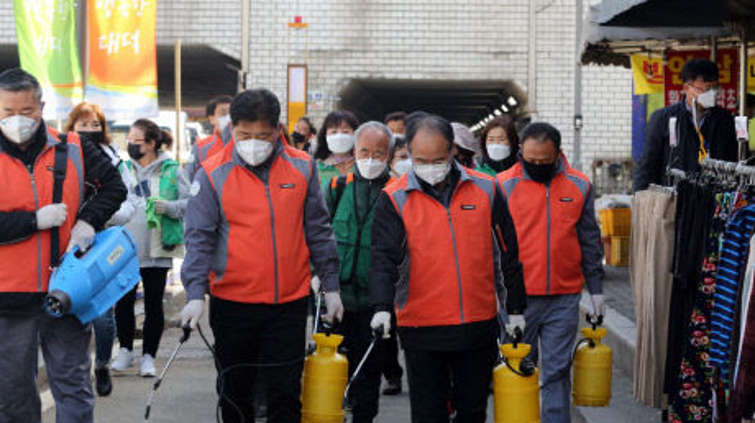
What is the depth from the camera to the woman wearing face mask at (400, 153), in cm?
1102.3
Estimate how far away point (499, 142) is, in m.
10.066
